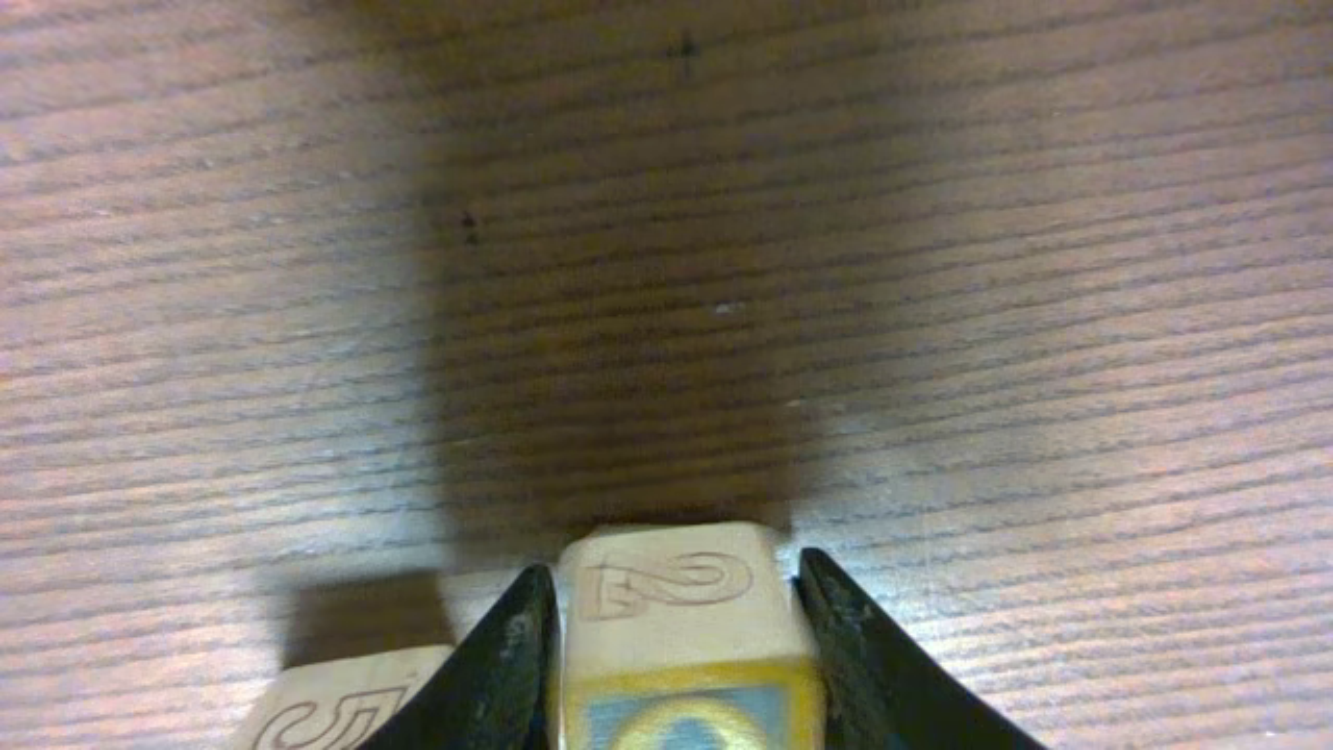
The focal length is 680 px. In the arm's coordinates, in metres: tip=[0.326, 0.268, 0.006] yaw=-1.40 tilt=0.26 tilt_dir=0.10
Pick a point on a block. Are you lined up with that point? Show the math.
Block: at (688, 665)
Where the gripper would land: (658, 620)
Offset right in the image ≈ 0.004 m
Offset up in the image ≈ 0.004 m
Image right, in the arm's axes = (cos(yaw), sin(yaw)) = (cos(-1.40), sin(-1.40)) = (0.170, -0.985)
Image up, in the arm's axes = (-sin(yaw), cos(yaw)) = (0.985, 0.170)
Move = offset right × image right + offset up × image up = 0.004 × (0.170, -0.985) + 0.004 × (0.985, 0.170) = (0.005, -0.003) m
Target = tip + move = (0.326, 0.268) + (0.005, -0.003) = (0.331, 0.265) m
Distance to move = √(0.005² + (-0.003)²) = 0.006 m
Lined up (within 0.02 m)? 0.006 < 0.02, so yes
